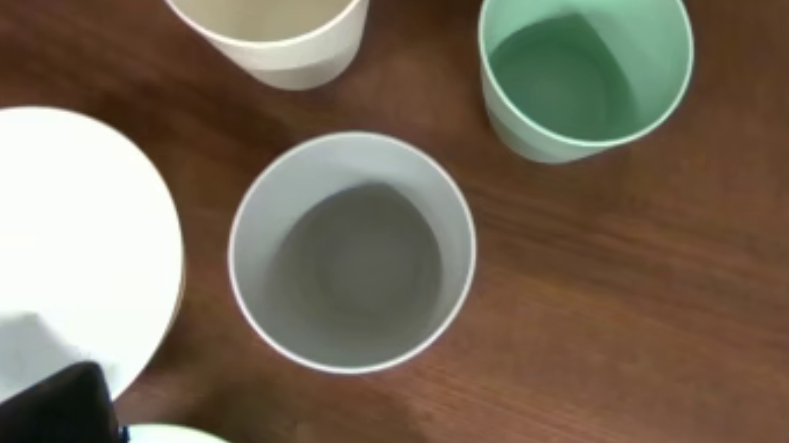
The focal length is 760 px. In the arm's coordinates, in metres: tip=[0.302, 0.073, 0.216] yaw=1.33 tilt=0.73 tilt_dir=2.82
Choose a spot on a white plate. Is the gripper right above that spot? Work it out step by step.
White plate: pixel (5, 279)
Going straight down, the gripper lands at: (442, 361)
Error right in the image: about -0.181 m
Error up in the image: about 0.031 m
Image right, in the arm's axes = (cos(yaw), sin(yaw)) = (cos(1.33), sin(1.33)) = (0.238, 0.971)
Image up, in the arm's axes = (-sin(yaw), cos(yaw)) = (-0.971, 0.238)
Move = error right * image right + error up * image up = -0.181 * (0.238, 0.971) + 0.031 * (-0.971, 0.238) = (-0.073, -0.168) m
New position = tip + move = (0.302, 0.073) + (-0.073, -0.168) = (0.229, -0.095) m
Length of the move = sqrt((-0.073)^2 + (-0.168)^2) = 0.183 m
Lined up (within 0.02 m)? 0.183 >= 0.02, so no
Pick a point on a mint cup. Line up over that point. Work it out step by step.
Mint cup: pixel (583, 26)
Going straight down, the gripper lands at: (442, 361)
Error right in the image: about 0.058 m
Error up in the image: about 0.142 m
Image right, in the arm's axes = (cos(yaw), sin(yaw)) = (cos(1.33), sin(1.33)) = (0.238, 0.971)
Image up, in the arm's axes = (-sin(yaw), cos(yaw)) = (-0.971, 0.238)
Move = error right * image right + error up * image up = 0.058 * (0.238, 0.971) + 0.142 * (-0.971, 0.238) = (-0.124, 0.090) m
New position = tip + move = (0.302, 0.073) + (-0.124, 0.090) = (0.178, 0.163) m
Length of the move = sqrt((-0.124)^2 + 0.090^2) = 0.153 m
Lined up already (within 0.02 m)? 0.153 >= 0.02, so no
